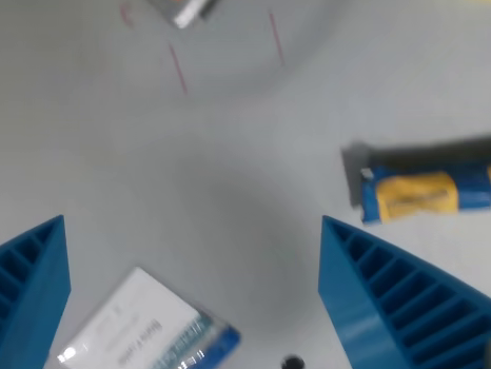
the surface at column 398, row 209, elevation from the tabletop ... 3.1 cm
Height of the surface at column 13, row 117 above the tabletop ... 0.0 cm
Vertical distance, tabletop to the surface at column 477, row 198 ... 3.2 cm
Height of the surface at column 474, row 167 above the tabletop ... 2.0 cm
